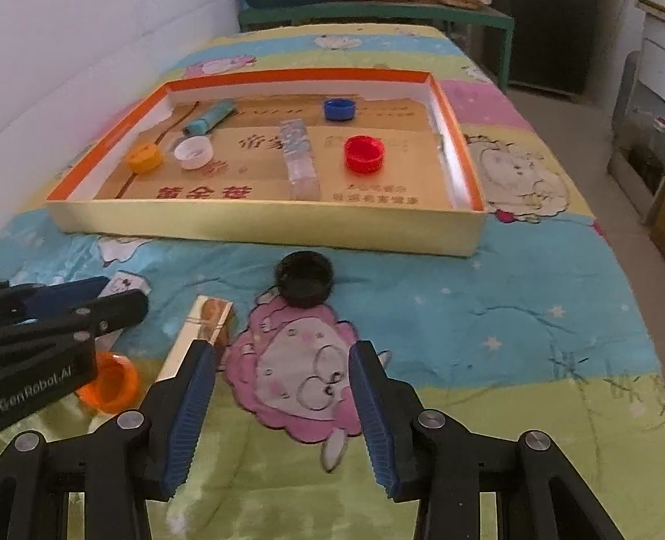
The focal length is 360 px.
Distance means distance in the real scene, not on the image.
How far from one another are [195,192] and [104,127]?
26.6 cm

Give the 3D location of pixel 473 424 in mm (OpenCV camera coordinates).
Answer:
(64, 67, 142)

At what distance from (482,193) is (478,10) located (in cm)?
101.3

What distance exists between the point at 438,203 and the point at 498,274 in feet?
0.215

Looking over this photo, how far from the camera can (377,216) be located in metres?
0.189

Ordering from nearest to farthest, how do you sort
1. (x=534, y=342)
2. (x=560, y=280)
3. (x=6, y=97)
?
(x=534, y=342) < (x=560, y=280) < (x=6, y=97)

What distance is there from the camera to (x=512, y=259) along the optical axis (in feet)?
0.666

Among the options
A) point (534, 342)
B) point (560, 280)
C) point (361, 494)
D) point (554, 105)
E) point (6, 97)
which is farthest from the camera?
point (554, 105)

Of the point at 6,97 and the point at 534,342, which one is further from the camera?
the point at 6,97

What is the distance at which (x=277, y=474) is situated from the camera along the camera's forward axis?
130 millimetres

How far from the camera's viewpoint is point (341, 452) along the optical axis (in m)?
0.137

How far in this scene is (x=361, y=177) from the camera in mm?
253

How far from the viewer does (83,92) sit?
0.331 metres

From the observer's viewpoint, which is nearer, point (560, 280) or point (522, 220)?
point (560, 280)

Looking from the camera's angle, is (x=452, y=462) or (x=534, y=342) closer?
(x=452, y=462)

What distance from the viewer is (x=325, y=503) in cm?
12.2

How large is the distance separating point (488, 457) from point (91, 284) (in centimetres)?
20.5

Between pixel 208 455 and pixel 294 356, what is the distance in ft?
0.199

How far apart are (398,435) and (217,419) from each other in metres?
0.099

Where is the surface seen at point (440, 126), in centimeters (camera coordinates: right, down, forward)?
(9.7, -12.2, 28.9)

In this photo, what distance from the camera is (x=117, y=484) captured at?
0.052m

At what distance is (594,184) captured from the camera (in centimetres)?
113.6

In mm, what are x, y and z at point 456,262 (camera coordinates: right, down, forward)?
(72, -4, 202)
